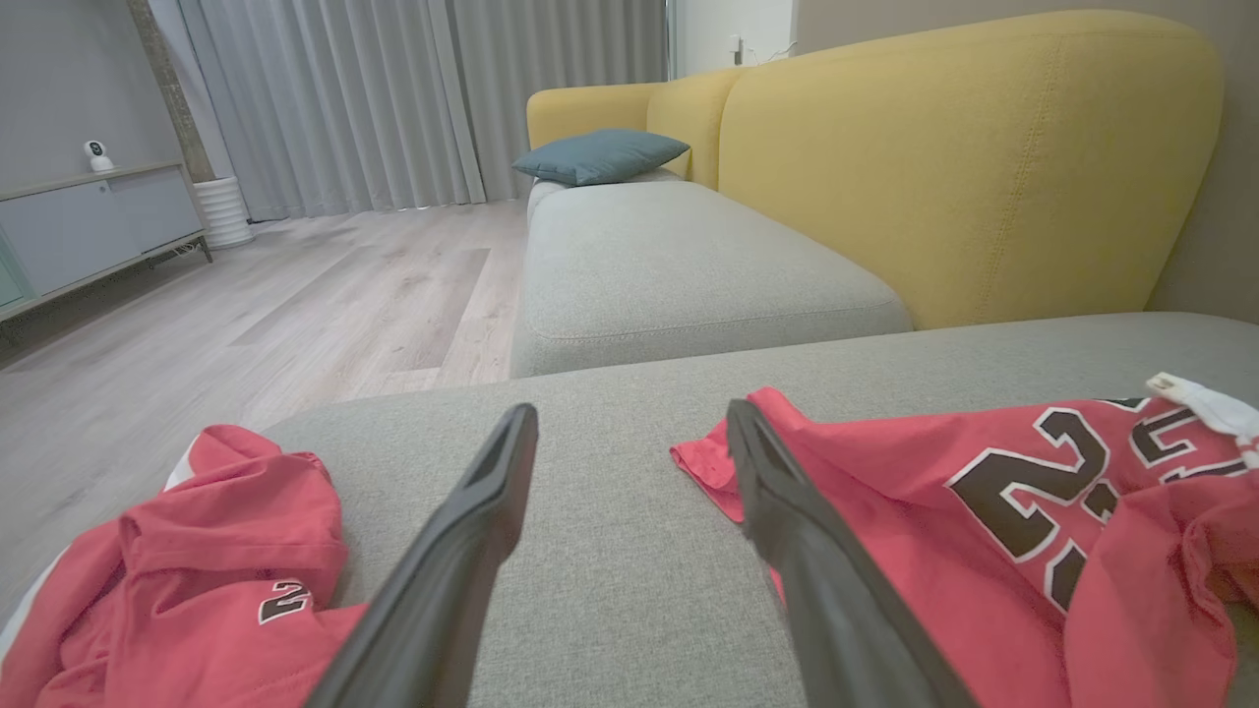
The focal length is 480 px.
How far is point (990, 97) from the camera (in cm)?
56.3
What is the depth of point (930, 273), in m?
0.681
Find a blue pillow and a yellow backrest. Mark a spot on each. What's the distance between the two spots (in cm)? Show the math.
Blue pillow: at (600, 156), depth ≈ 161.0 cm
Yellow backrest: at (964, 156), depth ≈ 60.3 cm
Offset across the image ≈ 69.6 cm
Depth offset = 161.0 - 60.3 = 100.7 cm
Total distance = √(offset across the image² + depth offset²) = √(69.6² + 100.7²) = 122.4 cm
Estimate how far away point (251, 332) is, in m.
1.569
